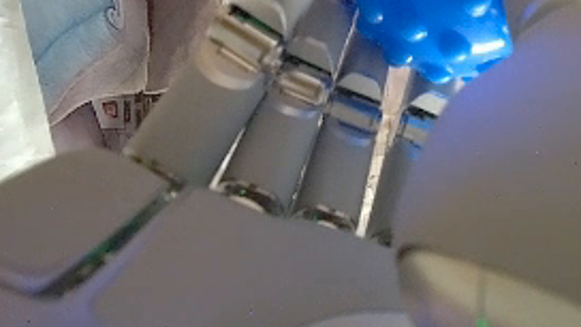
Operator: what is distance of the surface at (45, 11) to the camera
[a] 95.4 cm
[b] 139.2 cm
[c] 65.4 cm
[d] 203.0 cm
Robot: c
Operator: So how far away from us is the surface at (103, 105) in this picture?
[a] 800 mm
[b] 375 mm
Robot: a
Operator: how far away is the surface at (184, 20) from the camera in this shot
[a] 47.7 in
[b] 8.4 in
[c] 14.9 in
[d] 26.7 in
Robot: d
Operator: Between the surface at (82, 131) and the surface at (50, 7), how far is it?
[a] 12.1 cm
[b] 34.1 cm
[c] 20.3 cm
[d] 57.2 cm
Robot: c
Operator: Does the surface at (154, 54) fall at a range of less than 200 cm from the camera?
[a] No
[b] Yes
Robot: b
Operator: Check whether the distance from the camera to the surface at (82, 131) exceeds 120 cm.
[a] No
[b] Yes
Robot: a
